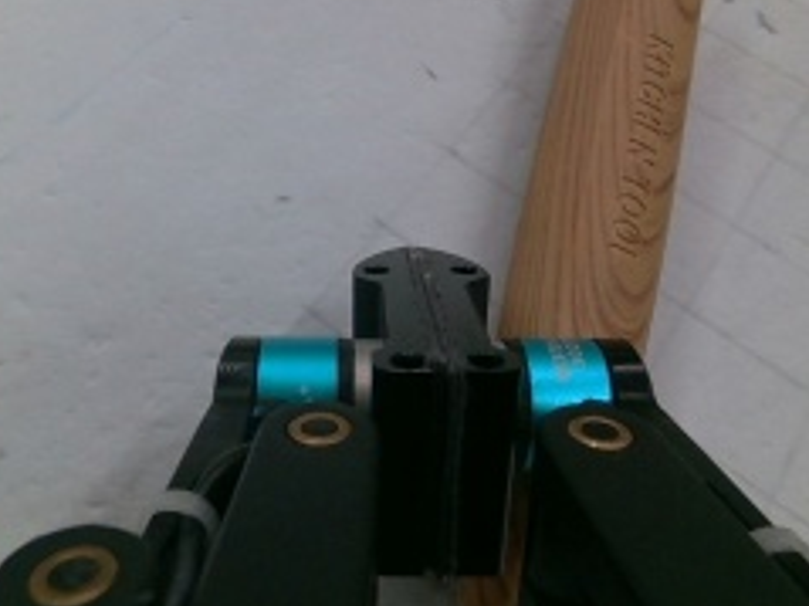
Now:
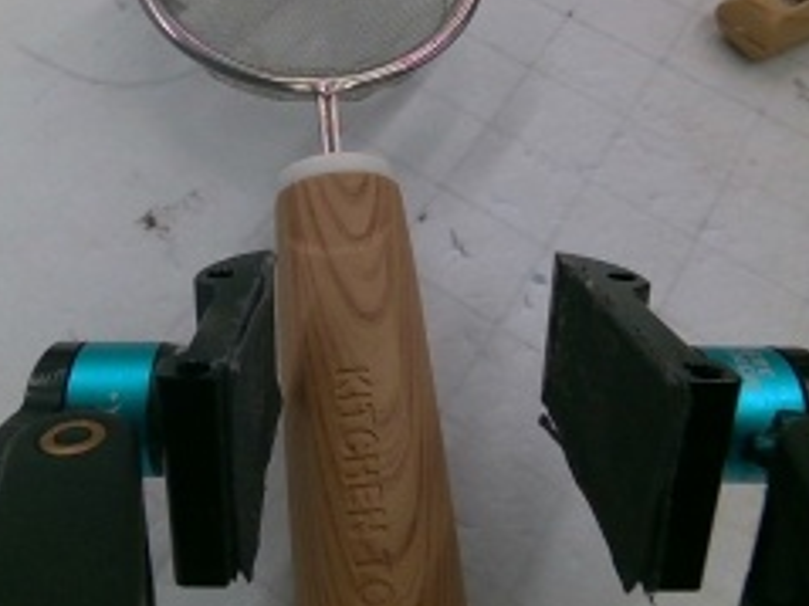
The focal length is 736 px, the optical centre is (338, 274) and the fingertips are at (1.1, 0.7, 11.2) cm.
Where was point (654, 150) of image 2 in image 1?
out of view
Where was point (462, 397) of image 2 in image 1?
[791, 145]
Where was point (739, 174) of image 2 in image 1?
out of view
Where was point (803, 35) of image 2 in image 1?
out of view
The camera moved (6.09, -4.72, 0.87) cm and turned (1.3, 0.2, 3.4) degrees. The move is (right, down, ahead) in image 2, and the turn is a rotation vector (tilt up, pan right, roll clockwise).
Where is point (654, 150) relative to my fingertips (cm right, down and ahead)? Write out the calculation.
In image 1: out of view, so can't triangulate
Estimated depth ~ 15.3 cm
Right of the camera = (x - centre x) * depth / focal length = (654 - 338) * 15.3 / 736 = 6.6 cm
Down from the camera = (y - centre y) * depth / focal length = (150 - 274) * 15.3 / 736 = -2.6 cm
From the fingertips = (right, down, depth) - fingertips = (6.6, -2.6, 15.3) - (1.1, 0.7, 11.2) = (5.5, -3.3, 4.1) cm
Would the fingertips close on that exact spot? no
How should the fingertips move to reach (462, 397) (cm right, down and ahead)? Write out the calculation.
In image 1: (791, 145)
Lens distortion: small
Corrected for the turn = (791, 145) rotated by (-1.3, -0.2, -3.4) degrees = (778, 136)
Disparity in x = 778 - 462 = 316 px
Pixels from centre = 778 - 338 = 440 px
Depth = (focal length * move right - pixels from centre * move ahead) / disparity = (736 * 6.09 - 440 * 0.87) / 316 = (4482.24 - 382.8) / 316 = 4099.44 / 316 = 13.0 cm
Right of the camera = (x - centre x) * depth / focal length = (462 - 338) * 13.0 / 736 = 2.2 cm
Down from the camera = (y - centre y) * depth / focal length = (397 - 274) * 13.0 / 736 = 2.2 cm
From the fingertips = (right, down, depth) - fingertips = (2.2, 2.2, 13.0) - (1.1, 0.7, 11.2) = (1.1, 1.5, 1.8) cm
Would the fingertips close on that exact spot? no
